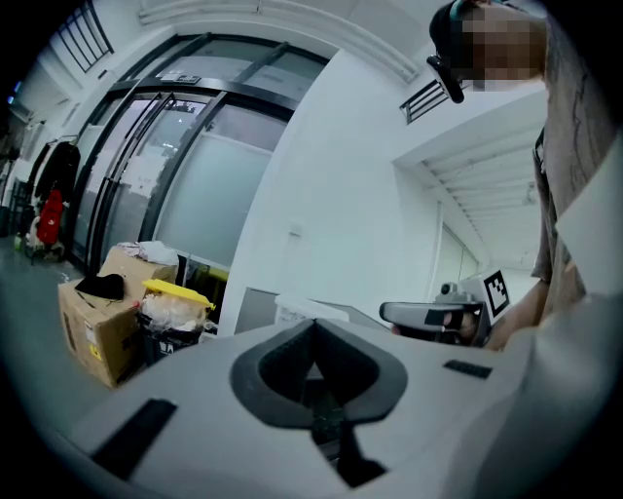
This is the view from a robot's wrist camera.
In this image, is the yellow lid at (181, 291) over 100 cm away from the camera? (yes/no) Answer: No.
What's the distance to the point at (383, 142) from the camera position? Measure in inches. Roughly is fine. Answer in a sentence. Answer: Seen from the camera, the point at (383, 142) lies at a depth of 54 in.
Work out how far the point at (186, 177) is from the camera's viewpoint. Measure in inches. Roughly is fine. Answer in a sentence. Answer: Along the camera's viewing axis, the point at (186, 177) is 42 in out.
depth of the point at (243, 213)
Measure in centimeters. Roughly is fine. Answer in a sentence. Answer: In this image, the depth of the point at (243, 213) is roughly 126 cm.
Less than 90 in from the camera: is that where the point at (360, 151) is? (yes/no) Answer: Yes.
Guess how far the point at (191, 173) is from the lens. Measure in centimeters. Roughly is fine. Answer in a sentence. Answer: Seen from the camera, the point at (191, 173) lies at a depth of 109 cm.
